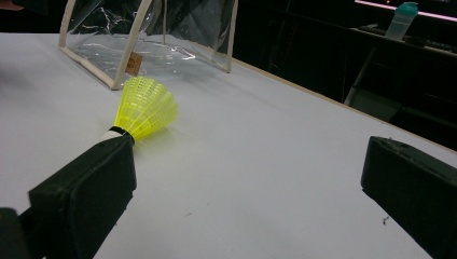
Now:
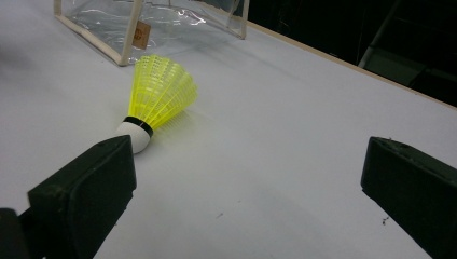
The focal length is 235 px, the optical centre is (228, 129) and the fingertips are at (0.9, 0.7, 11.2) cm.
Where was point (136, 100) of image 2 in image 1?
[121, 114]
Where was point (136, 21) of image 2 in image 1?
[130, 51]
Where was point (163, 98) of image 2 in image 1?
[145, 113]
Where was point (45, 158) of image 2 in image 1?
[33, 161]
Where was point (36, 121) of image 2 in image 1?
[28, 131]
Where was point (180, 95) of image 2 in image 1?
[161, 111]
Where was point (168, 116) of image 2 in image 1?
[150, 129]
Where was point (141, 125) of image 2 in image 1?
[124, 134]
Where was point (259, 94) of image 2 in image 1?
[237, 118]
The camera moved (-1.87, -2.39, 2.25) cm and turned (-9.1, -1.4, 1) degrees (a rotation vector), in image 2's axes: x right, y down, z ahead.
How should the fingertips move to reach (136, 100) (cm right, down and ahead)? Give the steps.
Match in image 1: (121, 114)
Lens distortion: small
Corrected for the turn = (121, 114) rotated by (9.1, 1.4, -1) degrees = (125, 78)
Disparity in y = 78 - 100 = -22 px
Pixels from centre = 78 - 129 = -51 px
Depth = (focal length × move down - pixels from centre × move ahead) / disparity = (235 × (-2.39) - (-51) × 2.25) / (-22) = (-561.65 - (-114.75)) / (-22) = -446.9 / (-22) = 20.3 cm
Right of the camera = (x - centre x) × depth / focal length = (136 - 228) × 20.3 / 235 = -7.9 cm
Down from the camera = (y - centre y) × depth / focal length = (100 - 129) × 20.3 / 235 = -2.5 cm
From the fingertips = (right, down, depth) - fingertips = (-7.9, -2.5, 20.3) - (0.9, 0.7, 11.2) = (-8.8, -3.2, 9.1) cm
Is that point where the fingertips would close? no
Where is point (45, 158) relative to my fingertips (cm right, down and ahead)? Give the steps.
Match in image 1: (33, 161)
Lens distortion: small
Corrected for the turn = (33, 161) rotated by (9.1, 1.4, -1) degrees = (45, 126)
Disparity in y = 126 - 158 = -32 px
Pixels from centre = 126 - 129 = -3 px
Depth = (focal length × move down - pixels from centre × move ahead) / disparity = (235 × (-2.39) - (-3) × 2.25) / (-32) = (-561.65 - (-6.75)) / (-32) = -554.9 / (-32) = 17.3 cm
Right of the camera = (x - centre x) × depth / focal length = (45 - 228) × 17.3 / 235 = -13.5 cm
Down from the camera = (y - centre y) × depth / focal length = (158 - 129) × 17.3 / 235 = 2.1 cm
From the fingertips = (right, down, depth) - fingertips = (-13.5, 2.1, 17.3) - (0.9, 0.7, 11.2) = (-14.4, 1.4, 6.1) cm
Is that point where the fingertips would close? no
